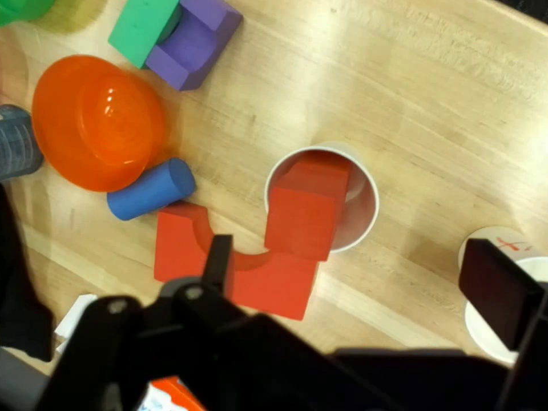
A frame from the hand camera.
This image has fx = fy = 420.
the orange bowl at (97, 123) depth value: 411 millimetres
line length the red arch block at (272, 285) to the blue cylinder at (149, 191): 140 millimetres
d(the white cup at (363, 228), the orange bowl at (97, 123)): 280 millimetres
grip width for the blue cylinder at (149, 191): 34 millimetres
